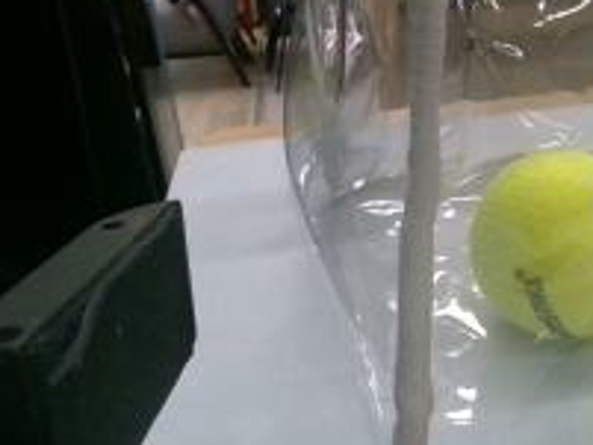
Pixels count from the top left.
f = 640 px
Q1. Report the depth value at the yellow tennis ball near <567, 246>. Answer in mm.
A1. 209

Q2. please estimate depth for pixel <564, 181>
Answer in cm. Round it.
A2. 21

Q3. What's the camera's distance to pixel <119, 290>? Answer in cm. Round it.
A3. 8

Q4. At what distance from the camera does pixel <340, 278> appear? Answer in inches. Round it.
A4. 11

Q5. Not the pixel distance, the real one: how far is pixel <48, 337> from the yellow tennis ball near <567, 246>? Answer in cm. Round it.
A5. 18

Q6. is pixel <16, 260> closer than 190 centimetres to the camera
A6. yes

